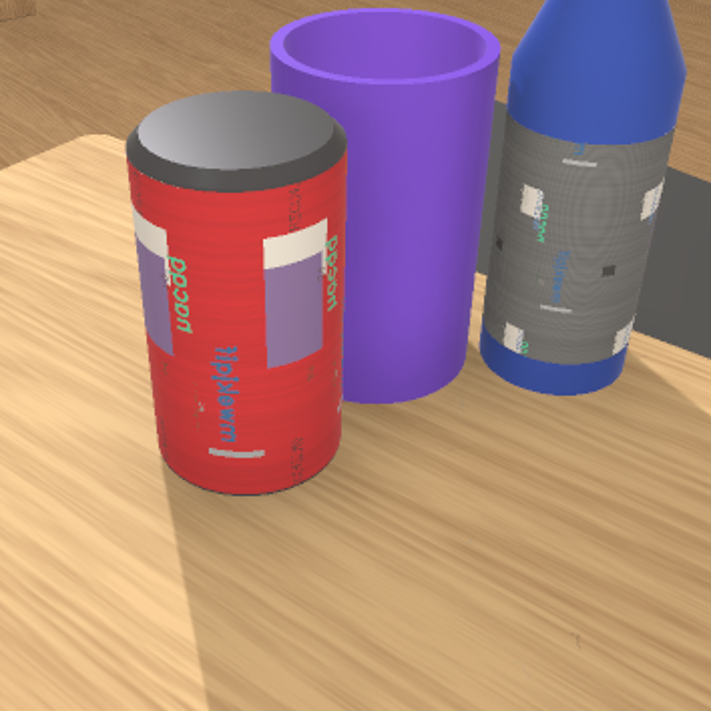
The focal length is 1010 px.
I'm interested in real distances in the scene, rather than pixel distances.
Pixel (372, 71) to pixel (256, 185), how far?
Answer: 5.2 inches
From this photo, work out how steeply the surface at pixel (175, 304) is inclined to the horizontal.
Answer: 90 degrees
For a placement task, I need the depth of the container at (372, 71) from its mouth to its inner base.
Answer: 4.9 inches
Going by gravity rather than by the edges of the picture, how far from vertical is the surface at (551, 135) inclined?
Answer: 1 degree
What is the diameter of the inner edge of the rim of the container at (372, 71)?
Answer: 2.7 inches
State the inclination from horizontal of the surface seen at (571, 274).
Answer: 90 degrees
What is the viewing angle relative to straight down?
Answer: 54 degrees
